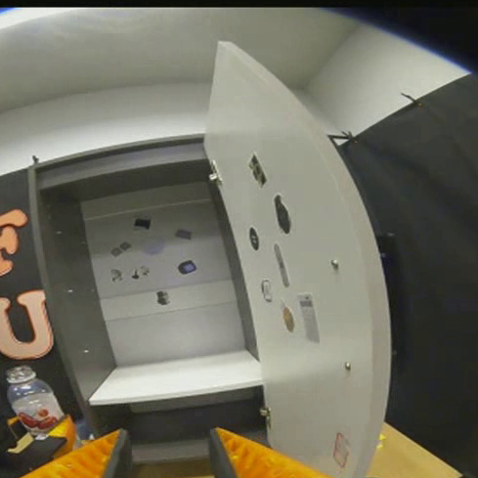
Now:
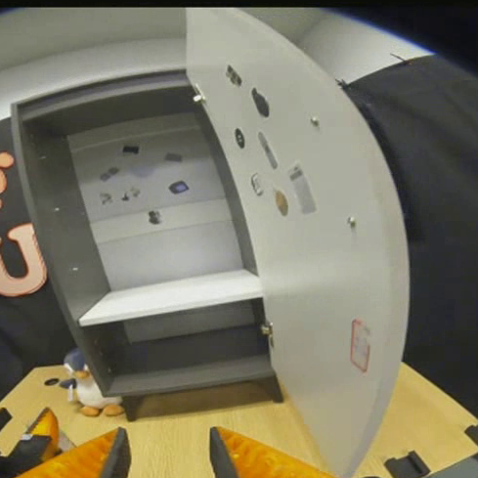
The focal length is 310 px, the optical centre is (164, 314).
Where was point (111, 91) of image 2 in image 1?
[130, 168]
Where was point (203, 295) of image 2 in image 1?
[209, 380]
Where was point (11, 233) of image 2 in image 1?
[20, 297]
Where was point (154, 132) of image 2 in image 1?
[166, 204]
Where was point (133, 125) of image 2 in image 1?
[146, 195]
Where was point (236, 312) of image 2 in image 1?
[237, 396]
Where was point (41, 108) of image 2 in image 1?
[58, 177]
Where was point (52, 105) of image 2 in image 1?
[69, 173]
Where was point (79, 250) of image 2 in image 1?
[87, 330]
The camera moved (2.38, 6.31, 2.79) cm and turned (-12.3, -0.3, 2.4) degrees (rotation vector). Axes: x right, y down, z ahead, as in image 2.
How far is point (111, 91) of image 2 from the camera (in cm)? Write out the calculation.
Match in image 1: (130, 168)
Lens distortion: too large to triangulate
Depth ≈ 52.0 cm
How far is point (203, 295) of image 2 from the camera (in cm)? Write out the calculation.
Match in image 1: (209, 380)
Lens distortion: too large to triangulate
Depth ≈ 68.3 cm
